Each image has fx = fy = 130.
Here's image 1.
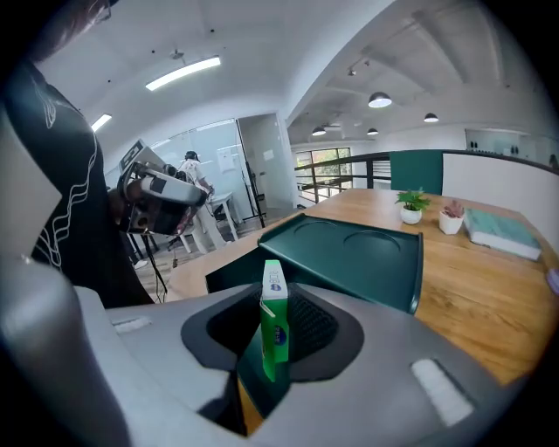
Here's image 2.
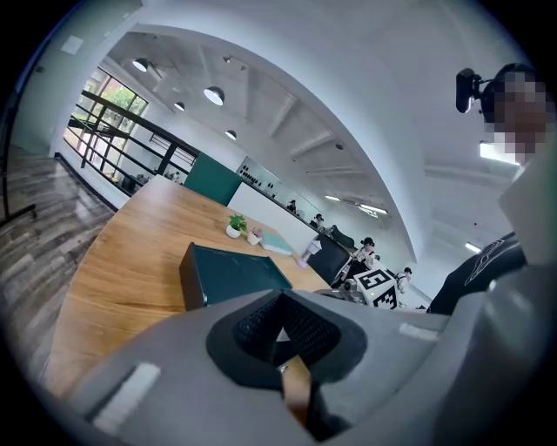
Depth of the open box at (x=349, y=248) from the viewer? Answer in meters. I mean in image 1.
From where the picture was taken, the open box at (x=349, y=248) is about 0.18 m away.
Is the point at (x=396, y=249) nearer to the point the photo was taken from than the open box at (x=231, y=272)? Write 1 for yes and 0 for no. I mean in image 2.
0
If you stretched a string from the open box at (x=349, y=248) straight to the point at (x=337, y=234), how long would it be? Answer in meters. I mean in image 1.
Measured point to point, the open box at (x=349, y=248) and the point at (x=337, y=234) are 0.04 m apart.
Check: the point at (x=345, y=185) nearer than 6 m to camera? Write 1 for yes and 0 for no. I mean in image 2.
1
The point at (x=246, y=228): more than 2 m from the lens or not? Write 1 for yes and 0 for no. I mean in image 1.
1
